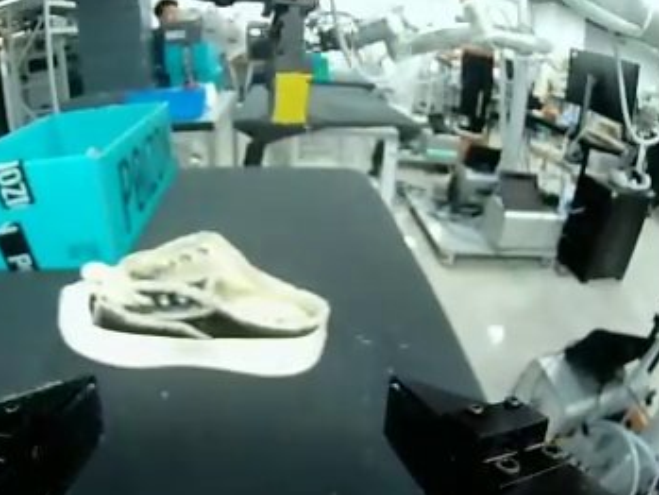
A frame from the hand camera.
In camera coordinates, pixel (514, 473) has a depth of 0.06 meters.
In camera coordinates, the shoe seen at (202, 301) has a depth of 0.30 meters.
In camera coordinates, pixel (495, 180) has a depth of 2.34 meters.
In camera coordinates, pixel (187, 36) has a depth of 1.73 meters.
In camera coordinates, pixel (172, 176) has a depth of 0.76 meters.
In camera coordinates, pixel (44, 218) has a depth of 0.41 meters.
